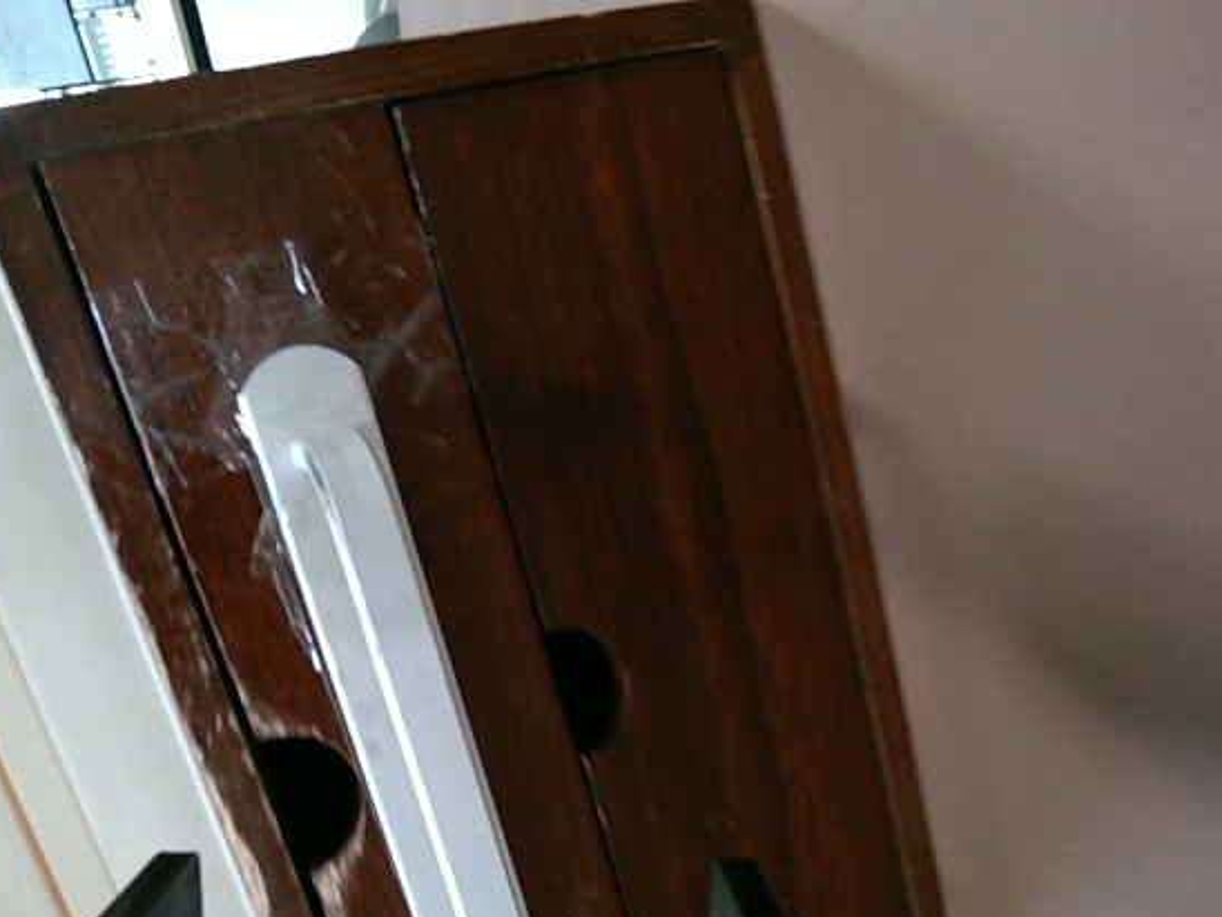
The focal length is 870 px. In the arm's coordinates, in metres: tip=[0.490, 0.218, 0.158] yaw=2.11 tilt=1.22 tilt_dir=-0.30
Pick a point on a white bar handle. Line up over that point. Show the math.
White bar handle: at (386, 715)
Where the gripper would land: (1076, 525)
Gap right in the image ≈ -0.049 m
Gap up in the image ≈ -0.036 m
Image right, in the arm's axes = (cos(yaw), sin(yaw)) = (cos(2.11), sin(2.11)) = (-0.513, 0.858)
Image up, in the arm's axes = (-sin(yaw), cos(yaw)) = (-0.858, -0.513)
Move = gap right × image right + gap up × image up = -0.049 × (-0.513, 0.858) + (-0.036) × (-0.858, -0.513) = (0.056, -0.024) m
Goal = tip + move = (0.490, 0.218) + (0.056, -0.024) = (0.546, 0.194) m
Length of the move = √(0.056² + (-0.024)²) = 0.061 m
Lined up to begin with (within 0.02 m)? 0.061 ≥ 0.02, so no
